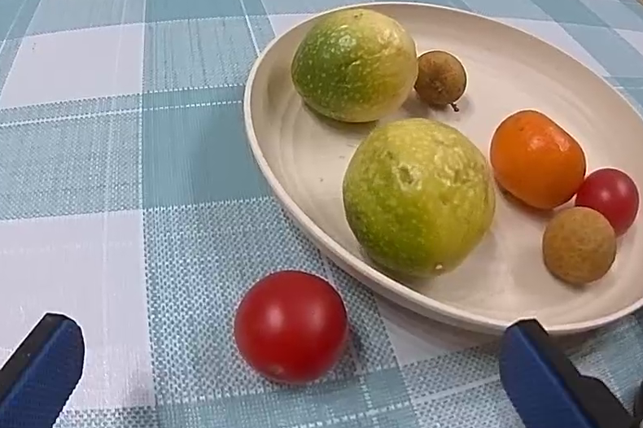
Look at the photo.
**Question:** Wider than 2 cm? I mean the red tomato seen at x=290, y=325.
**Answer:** yes

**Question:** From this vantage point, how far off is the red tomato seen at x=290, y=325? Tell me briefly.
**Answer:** The red tomato seen at x=290, y=325 appears at a camera distance of 13.2 cm.

